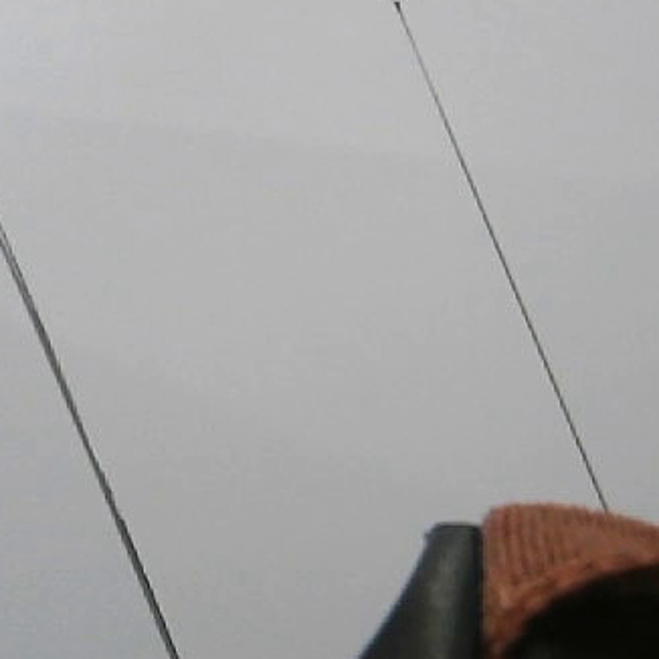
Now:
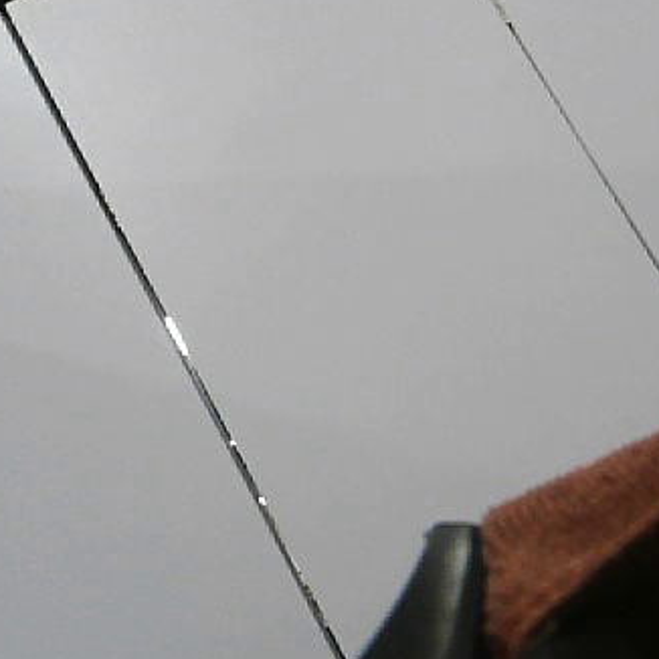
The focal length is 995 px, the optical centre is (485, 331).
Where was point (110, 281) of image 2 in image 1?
out of view
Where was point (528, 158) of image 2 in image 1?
[395, 144]
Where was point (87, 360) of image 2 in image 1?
out of view
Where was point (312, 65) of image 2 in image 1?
[190, 13]
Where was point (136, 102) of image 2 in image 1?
out of view
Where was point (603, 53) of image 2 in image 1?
[482, 49]
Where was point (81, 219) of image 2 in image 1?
out of view
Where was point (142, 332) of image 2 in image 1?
out of view
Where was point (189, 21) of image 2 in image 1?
out of view
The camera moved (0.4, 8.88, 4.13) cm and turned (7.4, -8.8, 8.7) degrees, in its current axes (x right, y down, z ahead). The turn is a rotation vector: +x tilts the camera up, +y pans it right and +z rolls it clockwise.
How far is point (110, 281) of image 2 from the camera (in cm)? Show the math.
Match in image 1: out of view, so can't triangulate
Depth ≈ 68.0 cm
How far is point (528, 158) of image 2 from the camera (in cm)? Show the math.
Match in image 1: (395, 144)
Lens distortion: small
With the camera's turn undone = (395, 144) rotated by (-7.4, 8.8, -8.7) degrees = (531, 279)
Shift in y = 279 - 158 = 121 px
Pixels from centre = 279 - 331 = -52 px
Depth = (focal length · move down - pixels from centre · move ahead) / shift = (995 · 8.88 - (-52) · 4.13) / 121 = (8835.6 - (-214.76)) / 121 = 9050.36 / 121 = 74.8 cm
